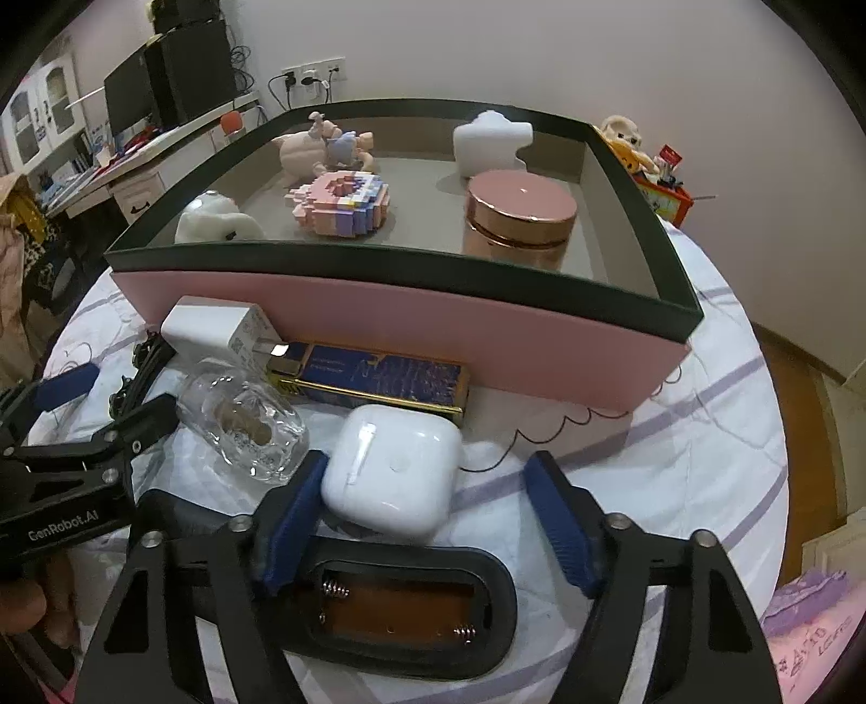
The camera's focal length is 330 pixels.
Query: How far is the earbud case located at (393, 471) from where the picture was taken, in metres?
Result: I'd estimate 0.096 metres.
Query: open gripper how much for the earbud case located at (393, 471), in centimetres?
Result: It's about 4.1 centimetres across.
